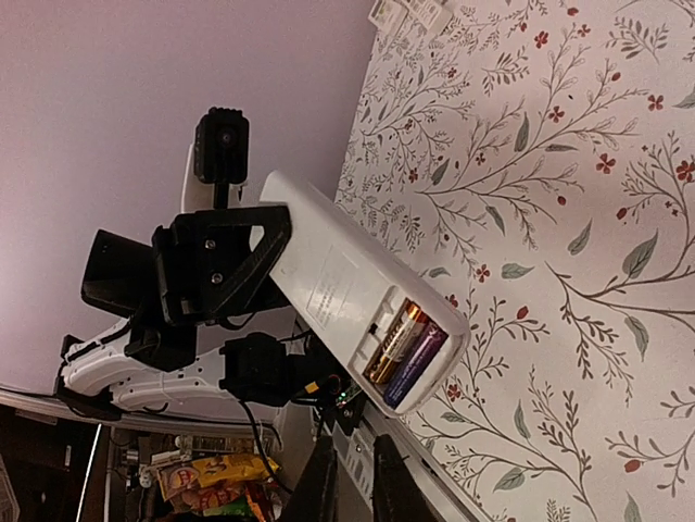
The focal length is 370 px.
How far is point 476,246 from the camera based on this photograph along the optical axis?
30.2 cm

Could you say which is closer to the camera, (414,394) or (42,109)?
(414,394)

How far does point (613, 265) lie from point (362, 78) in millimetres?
593

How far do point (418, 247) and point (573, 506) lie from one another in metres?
0.279

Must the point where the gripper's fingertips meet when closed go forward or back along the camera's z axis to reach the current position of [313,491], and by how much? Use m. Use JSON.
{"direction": "back", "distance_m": 0.027}

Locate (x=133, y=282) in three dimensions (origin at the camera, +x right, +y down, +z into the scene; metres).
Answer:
(-0.167, 0.018, 0.253)

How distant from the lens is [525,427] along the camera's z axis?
220 mm

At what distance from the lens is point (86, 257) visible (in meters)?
0.533

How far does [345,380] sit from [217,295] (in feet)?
0.991

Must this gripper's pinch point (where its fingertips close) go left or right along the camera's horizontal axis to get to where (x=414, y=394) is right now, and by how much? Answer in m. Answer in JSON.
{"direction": "right", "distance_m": 0.023}

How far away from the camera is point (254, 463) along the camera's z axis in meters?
0.665

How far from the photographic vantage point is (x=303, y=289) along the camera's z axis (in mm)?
173

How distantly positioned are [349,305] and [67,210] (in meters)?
0.603

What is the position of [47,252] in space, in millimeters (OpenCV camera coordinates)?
(-528, -11, 500)

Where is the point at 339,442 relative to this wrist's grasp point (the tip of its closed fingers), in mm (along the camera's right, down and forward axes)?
(-15, 192, 365)

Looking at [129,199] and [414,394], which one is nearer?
[414,394]

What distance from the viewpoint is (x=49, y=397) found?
0.536 meters

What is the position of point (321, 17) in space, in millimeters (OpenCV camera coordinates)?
(-51, -450, 592)

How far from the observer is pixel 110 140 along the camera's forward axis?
50.9 centimetres

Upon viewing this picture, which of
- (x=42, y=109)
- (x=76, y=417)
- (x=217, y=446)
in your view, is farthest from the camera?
(x=217, y=446)

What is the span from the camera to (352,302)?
150 mm

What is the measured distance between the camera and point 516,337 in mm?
246

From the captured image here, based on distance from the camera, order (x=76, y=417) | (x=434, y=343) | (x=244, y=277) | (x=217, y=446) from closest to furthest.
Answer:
(x=434, y=343)
(x=244, y=277)
(x=76, y=417)
(x=217, y=446)

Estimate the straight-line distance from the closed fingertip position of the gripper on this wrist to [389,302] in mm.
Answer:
59

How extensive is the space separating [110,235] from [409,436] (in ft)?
1.070

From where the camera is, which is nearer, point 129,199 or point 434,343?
point 434,343

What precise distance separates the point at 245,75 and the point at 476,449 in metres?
0.630
